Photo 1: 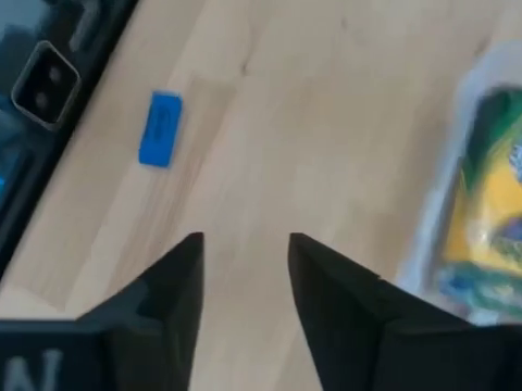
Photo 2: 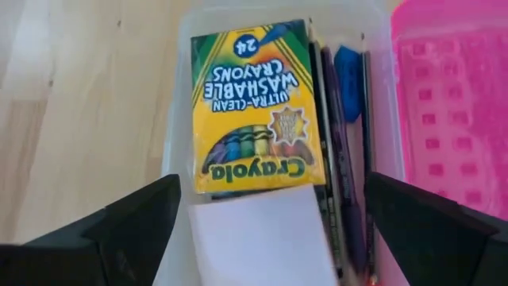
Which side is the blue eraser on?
right
